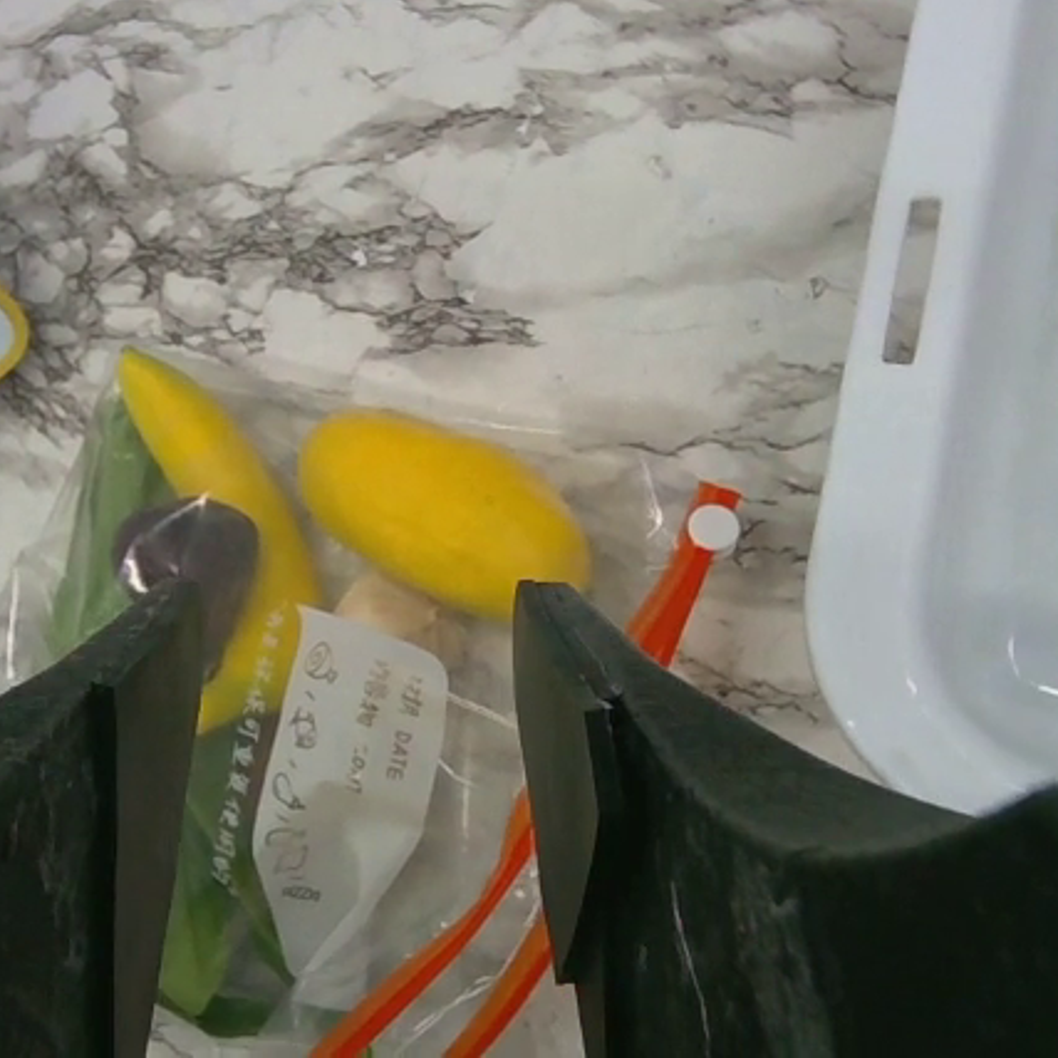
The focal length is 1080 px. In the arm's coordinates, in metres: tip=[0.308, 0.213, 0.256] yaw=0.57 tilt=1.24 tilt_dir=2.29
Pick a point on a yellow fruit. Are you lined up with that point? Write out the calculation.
Yellow fruit: at (419, 494)
Where the gripper would land, going straight down: (667, 737)
Error right in the picture ~ -0.065 m
Error up in the picture ~ 0.077 m
Picture right, in the arm's axes = (cos(yaw), sin(yaw)) = (cos(0.57), sin(0.57)) = (0.842, 0.540)
Picture up, in the arm's axes = (-sin(yaw), cos(yaw)) = (-0.540, 0.842)
Move = error right * picture right + error up * picture up = -0.065 * (0.842, 0.540) + 0.077 * (-0.540, 0.842) = (-0.096, 0.030) m
Target = tip + move = (0.308, 0.213) + (-0.096, 0.030) = (0.212, 0.243) m
Distance to move = sqrt((-0.096)**2 + 0.030**2) = 0.101 m
Lined up (within 0.02 m)? 0.101 >= 0.02, so no
